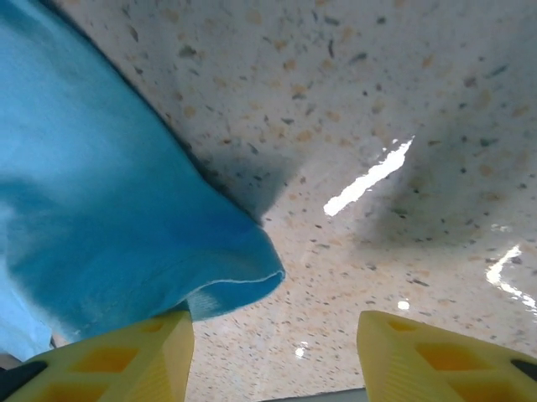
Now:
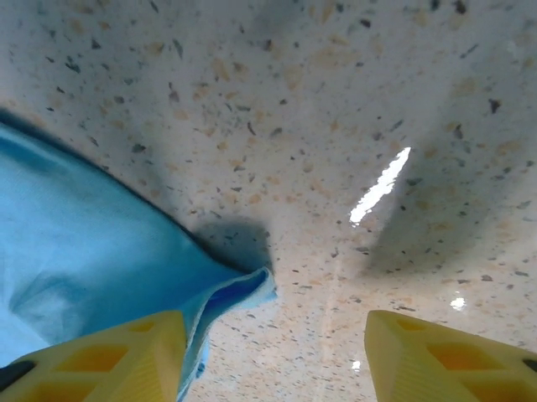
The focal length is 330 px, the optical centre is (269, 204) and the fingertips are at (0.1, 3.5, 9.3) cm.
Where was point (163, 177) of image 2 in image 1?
[205, 93]
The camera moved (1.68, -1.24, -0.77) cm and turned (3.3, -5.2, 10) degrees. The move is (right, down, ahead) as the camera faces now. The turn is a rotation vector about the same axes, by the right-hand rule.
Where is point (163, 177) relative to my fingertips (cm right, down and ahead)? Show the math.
In image 1: (205, 93)
Lens distortion: small
With the camera's turn undone = (205, 93) rotated by (-3.3, 5.2, -10) degrees = (220, 125)
Parallax in x = 220 − 163 = 57 px
Pixels from centre = 220 − 269 = -49 px
Depth = (focal length × move right − pixels from centre × move ahead) / parallax = (330 × 1.68 − (-49) × (-0.77)) / 57 = (554.4 − 37.73) / 57 = 516.67 / 57 = 9.1 cm
Right of the camera = (x − centre x) × depth / focal length = (163 − 269) × 9.1 / 330 = -2.9 cm
Down from the camera = (y − centre y) × depth / focal length = (177 − 204) × 9.1 / 330 = -0.7 cm
Offset = (right, down, depth) − fingertips = (-2.9, -0.7, 9.1) − (0.1, 3.5, 9.3) = (-3.0, -4.2, -0.2) cm
Between the fingers? no
